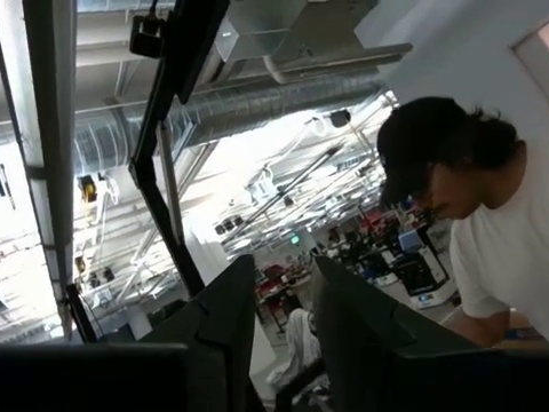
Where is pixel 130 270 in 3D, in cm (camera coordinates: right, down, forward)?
(-209.6, 94.1, 528.1)

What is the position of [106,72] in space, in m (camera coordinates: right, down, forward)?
(-1.089, -0.866, 2.345)

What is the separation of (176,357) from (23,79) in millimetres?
1352

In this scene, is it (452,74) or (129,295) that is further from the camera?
(129,295)

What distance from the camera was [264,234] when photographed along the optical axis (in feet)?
17.846

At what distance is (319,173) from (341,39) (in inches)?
94.54

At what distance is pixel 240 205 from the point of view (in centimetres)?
545.3

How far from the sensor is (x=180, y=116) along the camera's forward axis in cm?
283.7

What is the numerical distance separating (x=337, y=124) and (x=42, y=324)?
4818mm

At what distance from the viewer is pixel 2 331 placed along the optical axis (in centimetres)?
464.6

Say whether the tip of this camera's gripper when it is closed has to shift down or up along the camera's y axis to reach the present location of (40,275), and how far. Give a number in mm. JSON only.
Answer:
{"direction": "down", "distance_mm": 843}

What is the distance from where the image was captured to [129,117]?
8.262 ft

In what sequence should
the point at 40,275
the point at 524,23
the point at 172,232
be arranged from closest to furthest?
the point at 172,232 < the point at 524,23 < the point at 40,275

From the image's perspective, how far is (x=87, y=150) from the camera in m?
2.431

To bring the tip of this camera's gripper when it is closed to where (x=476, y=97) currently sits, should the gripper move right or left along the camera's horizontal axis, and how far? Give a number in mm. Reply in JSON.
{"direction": "right", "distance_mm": 1697}

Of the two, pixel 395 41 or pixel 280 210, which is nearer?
pixel 395 41

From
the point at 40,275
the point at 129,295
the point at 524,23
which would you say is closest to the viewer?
the point at 524,23

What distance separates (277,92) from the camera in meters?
3.336

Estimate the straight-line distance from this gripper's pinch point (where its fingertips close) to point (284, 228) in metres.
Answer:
5.373

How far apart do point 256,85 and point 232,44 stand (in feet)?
4.163

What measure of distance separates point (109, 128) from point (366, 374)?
2695 mm

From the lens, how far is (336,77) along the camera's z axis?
3659mm

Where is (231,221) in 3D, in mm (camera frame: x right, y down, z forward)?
(-636, 225, 5413)

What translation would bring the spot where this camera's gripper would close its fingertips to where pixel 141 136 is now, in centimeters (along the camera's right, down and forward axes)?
(-28.9, -16.8, 66.6)

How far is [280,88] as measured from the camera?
3365 mm

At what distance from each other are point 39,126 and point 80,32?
833 mm
